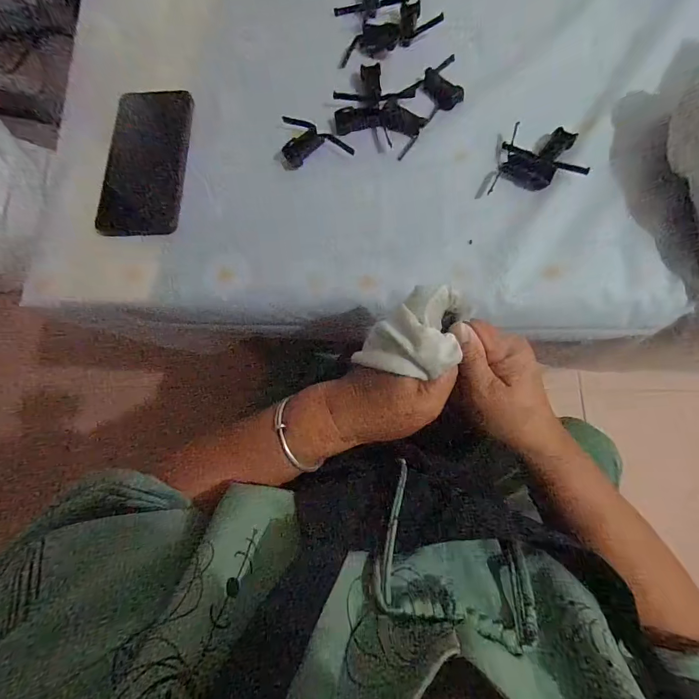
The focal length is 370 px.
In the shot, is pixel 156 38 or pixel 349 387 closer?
pixel 349 387

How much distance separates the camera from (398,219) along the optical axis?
0.364 m

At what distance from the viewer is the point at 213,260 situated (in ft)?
1.137

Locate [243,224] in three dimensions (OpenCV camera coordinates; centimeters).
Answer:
(-10.4, -12.3, 36.5)

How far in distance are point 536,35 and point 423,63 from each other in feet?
0.442

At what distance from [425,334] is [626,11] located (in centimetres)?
50.0

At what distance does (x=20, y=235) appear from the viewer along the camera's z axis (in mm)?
798

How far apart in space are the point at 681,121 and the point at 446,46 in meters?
0.239

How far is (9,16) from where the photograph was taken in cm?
100.3

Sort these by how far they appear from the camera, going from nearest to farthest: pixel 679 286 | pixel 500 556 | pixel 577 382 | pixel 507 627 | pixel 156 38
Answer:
pixel 507 627, pixel 500 556, pixel 679 286, pixel 156 38, pixel 577 382

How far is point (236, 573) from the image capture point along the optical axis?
0.632 ft

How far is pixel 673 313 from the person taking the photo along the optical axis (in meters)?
0.334

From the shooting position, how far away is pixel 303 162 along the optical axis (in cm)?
37.6

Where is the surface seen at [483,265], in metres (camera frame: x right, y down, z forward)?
(0.124, -0.078, 0.346)

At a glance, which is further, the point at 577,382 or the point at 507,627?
the point at 577,382

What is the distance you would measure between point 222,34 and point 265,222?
0.777ft

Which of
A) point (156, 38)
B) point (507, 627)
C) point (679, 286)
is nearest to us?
point (507, 627)

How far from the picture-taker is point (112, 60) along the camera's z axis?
0.405m

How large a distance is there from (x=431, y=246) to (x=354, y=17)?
0.290 metres

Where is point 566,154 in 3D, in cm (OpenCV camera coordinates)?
(21.4, -19.2, 36.5)

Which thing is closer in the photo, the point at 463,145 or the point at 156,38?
the point at 463,145

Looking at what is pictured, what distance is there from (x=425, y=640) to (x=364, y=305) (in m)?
0.246

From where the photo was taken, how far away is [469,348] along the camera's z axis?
25.9 centimetres
